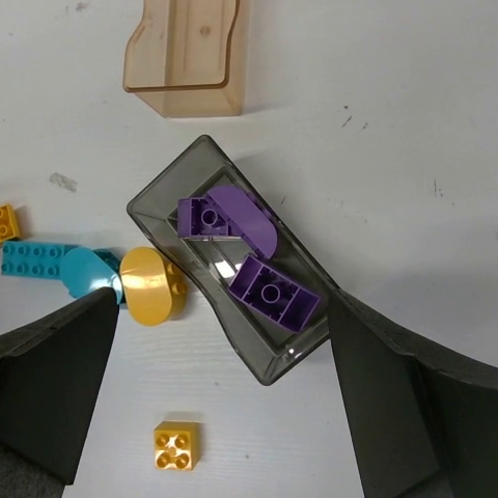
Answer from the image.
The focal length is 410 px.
left or right from the gripper to the small yellow brick seen at (175, 438): Left.
axial distance tip to the purple brick seen at (258, 285): 8.8 cm.
the small yellow brick seen at (175, 438) forward separation from the fingertips along the approach axis: 0.8 cm.
the purple brick seen at (258, 285) lateral offset from the gripper axis: 2.1 cm right.
